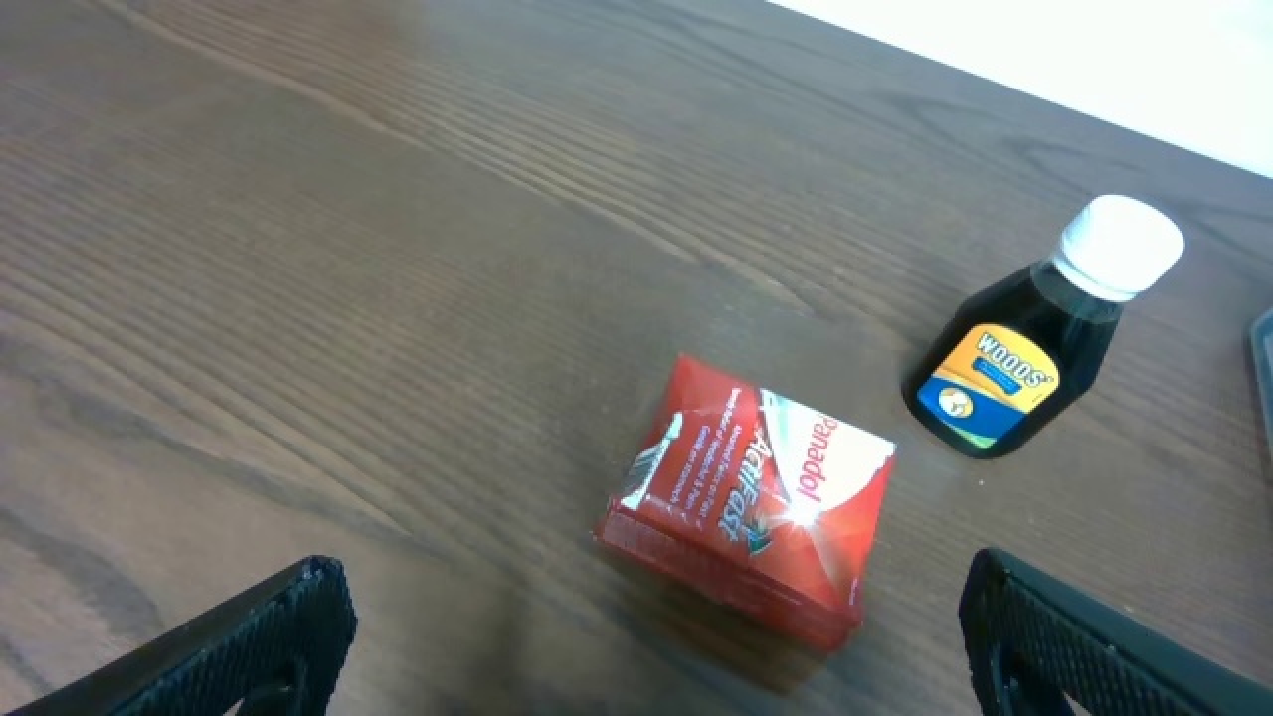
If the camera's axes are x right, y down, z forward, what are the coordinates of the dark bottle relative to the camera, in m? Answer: (0.134, 0.003, 0.234)
